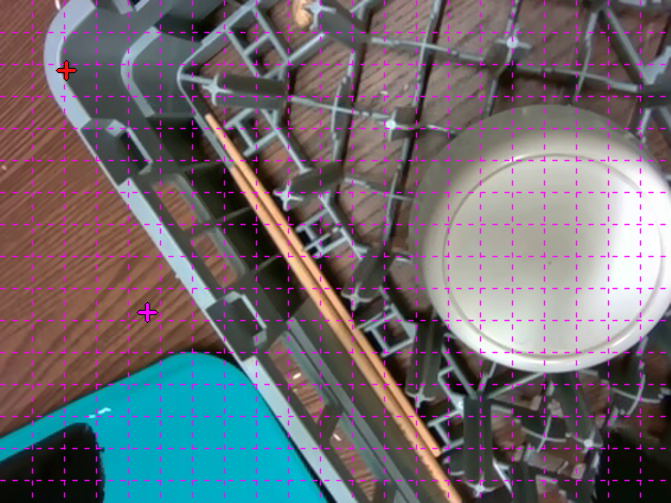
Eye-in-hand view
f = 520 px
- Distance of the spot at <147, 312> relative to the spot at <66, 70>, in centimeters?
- 18.6 centimeters.
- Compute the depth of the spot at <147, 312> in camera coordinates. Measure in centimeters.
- 36.7 centimeters.
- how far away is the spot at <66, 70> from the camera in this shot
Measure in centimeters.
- 22.7 centimeters.
